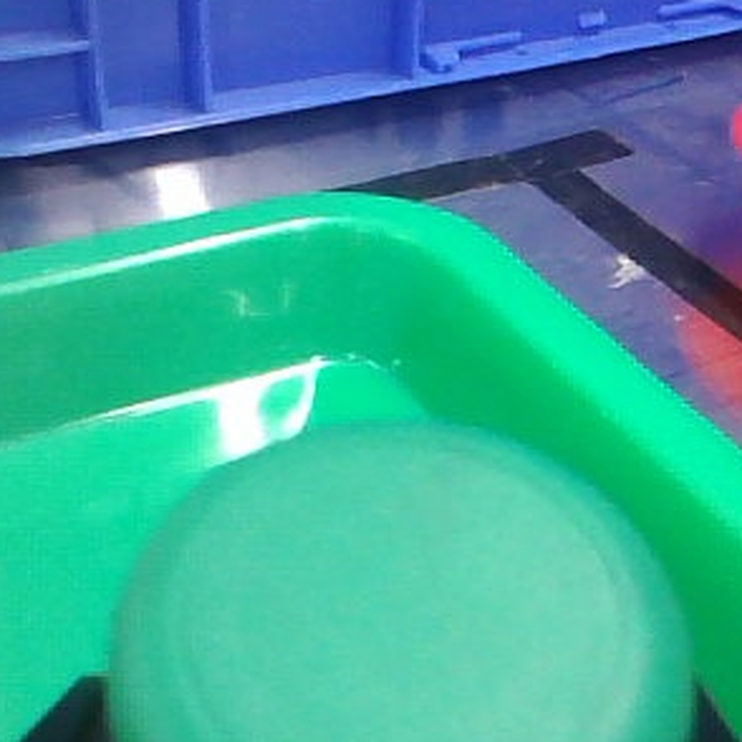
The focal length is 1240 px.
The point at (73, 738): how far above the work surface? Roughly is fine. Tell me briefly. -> It's 8 centimeters up.
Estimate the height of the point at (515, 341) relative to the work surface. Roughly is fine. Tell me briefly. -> Its height is 3 centimeters.
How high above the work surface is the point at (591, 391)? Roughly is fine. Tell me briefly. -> It's 3 centimeters up.
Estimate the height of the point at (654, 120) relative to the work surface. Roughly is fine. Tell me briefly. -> It's 0 centimeters up.
